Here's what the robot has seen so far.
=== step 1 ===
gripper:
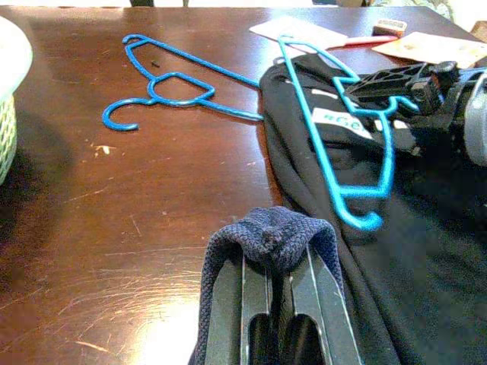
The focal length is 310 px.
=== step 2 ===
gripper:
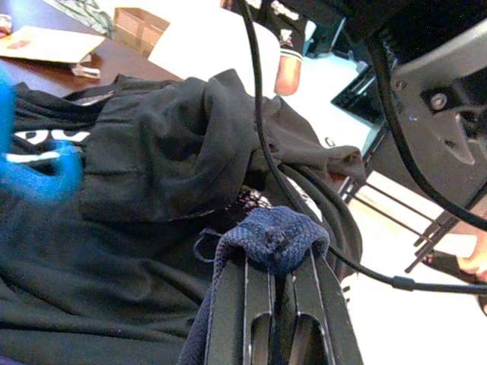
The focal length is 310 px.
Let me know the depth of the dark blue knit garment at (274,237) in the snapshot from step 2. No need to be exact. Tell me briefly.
It's roughly 8 cm from the lens.
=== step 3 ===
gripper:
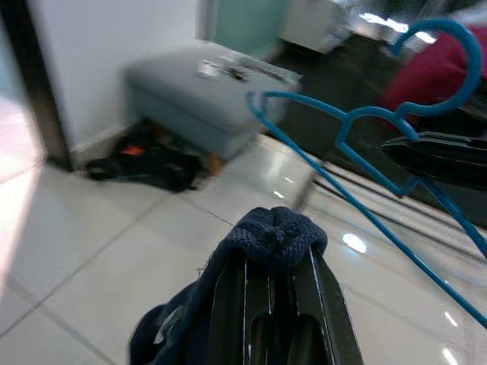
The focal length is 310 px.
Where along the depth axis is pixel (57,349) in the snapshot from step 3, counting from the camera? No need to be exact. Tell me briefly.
Maybe 77 cm.
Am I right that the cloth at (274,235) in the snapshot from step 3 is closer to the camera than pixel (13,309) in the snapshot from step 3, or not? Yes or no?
Yes.
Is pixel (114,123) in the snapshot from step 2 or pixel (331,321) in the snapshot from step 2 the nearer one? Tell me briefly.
Pixel (331,321) in the snapshot from step 2 is closer.
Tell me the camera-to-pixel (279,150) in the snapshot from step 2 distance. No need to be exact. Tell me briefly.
Roughly 32 cm from the viewpoint.
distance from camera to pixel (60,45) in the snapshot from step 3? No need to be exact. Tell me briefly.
About 92 cm from the camera.
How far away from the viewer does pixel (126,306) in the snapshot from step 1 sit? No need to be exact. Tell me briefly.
The camera is 19 cm from pixel (126,306) in the snapshot from step 1.
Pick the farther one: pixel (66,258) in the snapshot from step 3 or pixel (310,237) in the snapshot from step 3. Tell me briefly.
The farther one is pixel (66,258) in the snapshot from step 3.
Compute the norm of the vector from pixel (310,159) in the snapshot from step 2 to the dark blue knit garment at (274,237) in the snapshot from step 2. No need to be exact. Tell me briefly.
Approximately 26 cm.
